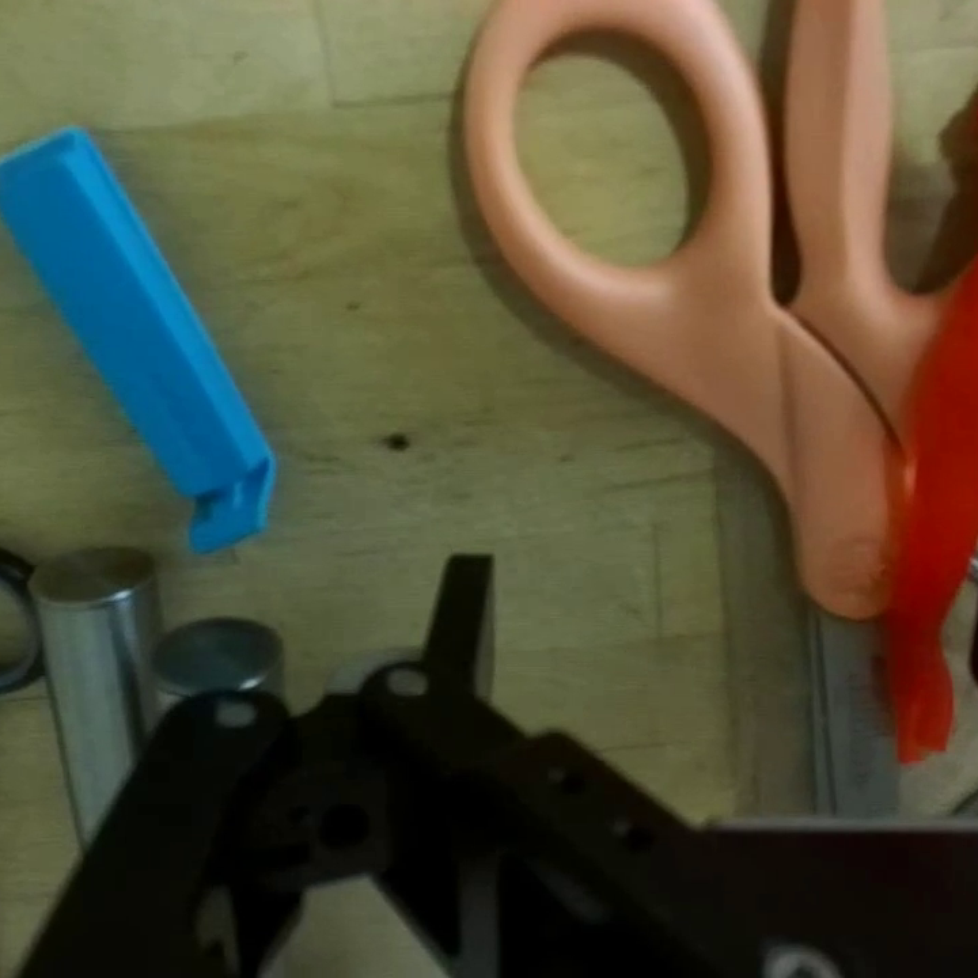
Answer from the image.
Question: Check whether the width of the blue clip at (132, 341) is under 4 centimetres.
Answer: yep

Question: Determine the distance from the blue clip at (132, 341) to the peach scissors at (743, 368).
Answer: Best guess: 8.9 centimetres.

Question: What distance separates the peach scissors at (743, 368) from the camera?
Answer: Somewhere near 15.0 centimetres.

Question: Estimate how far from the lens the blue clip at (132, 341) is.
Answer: Somewhere near 14.2 centimetres.

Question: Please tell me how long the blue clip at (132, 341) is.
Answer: Probably 6.2 centimetres.

